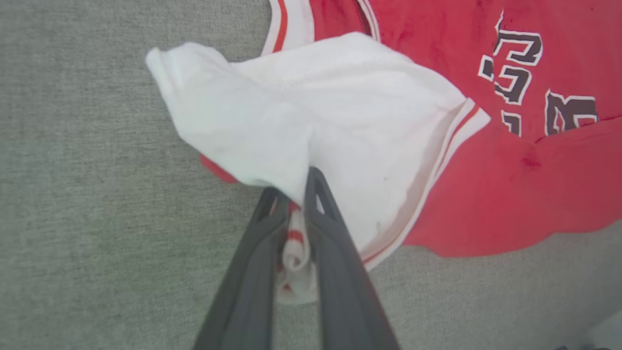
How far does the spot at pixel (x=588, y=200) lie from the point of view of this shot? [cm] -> 21.3 cm
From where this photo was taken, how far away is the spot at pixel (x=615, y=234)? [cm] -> 23.3 cm
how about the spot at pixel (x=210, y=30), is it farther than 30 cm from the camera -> no
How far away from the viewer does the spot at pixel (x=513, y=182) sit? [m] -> 0.179 m
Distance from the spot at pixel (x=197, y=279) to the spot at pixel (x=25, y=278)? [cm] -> 6.5 cm
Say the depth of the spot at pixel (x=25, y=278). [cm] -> 11.0 cm
